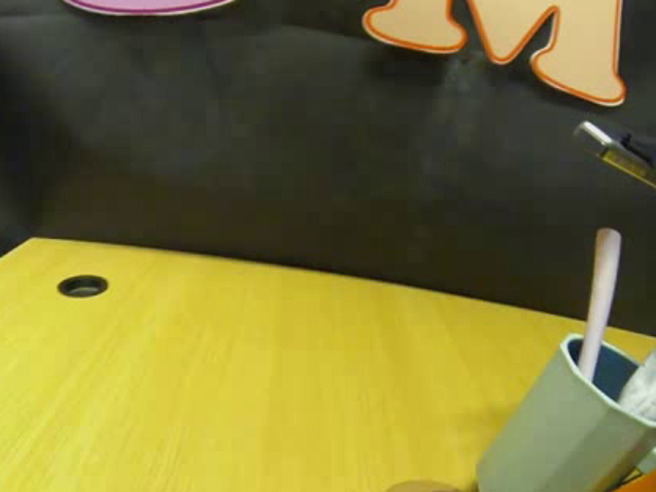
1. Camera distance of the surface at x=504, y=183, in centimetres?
59.1 cm
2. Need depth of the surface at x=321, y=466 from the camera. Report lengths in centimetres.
28.1 cm
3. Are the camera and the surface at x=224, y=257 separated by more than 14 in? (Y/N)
Y
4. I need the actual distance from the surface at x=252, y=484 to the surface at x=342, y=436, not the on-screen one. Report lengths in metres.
0.084 m
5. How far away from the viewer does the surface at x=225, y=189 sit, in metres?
0.577 m
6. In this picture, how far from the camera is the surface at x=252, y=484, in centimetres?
25.2 cm
